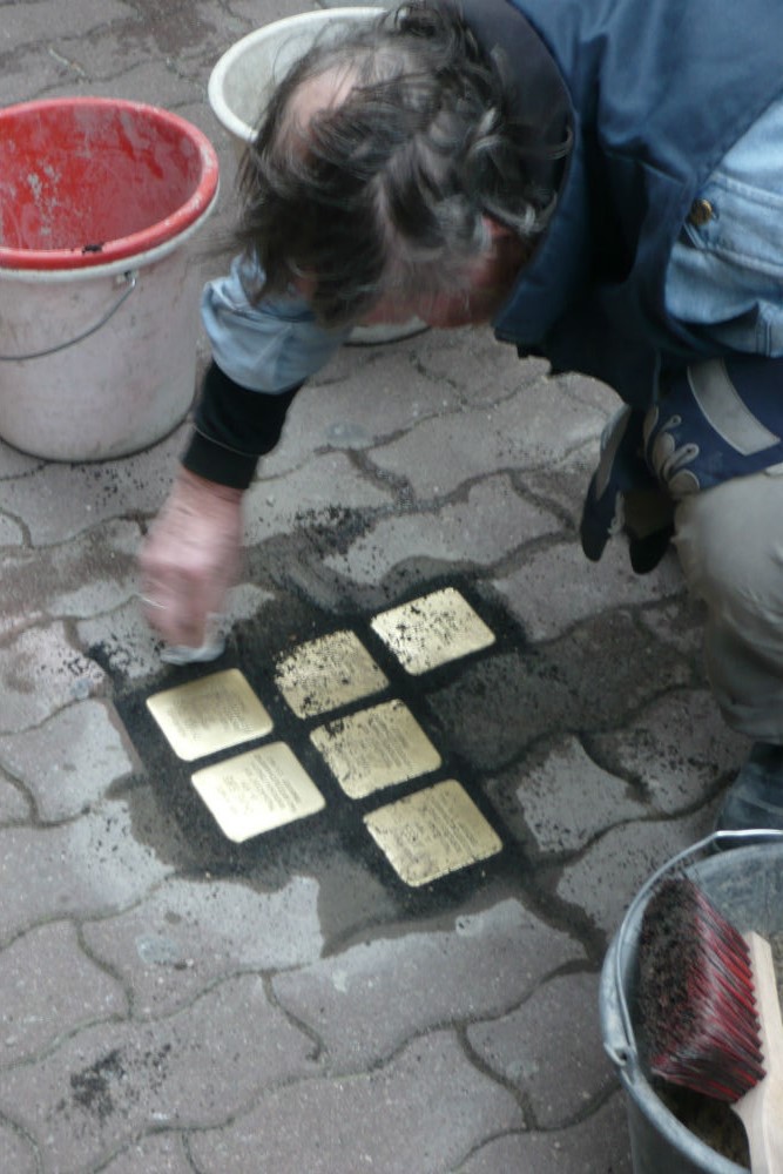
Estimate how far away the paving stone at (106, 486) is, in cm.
249.4
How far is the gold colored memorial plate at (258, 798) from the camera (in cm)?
208.4
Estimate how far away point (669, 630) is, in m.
2.365
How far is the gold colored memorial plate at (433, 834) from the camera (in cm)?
205.7
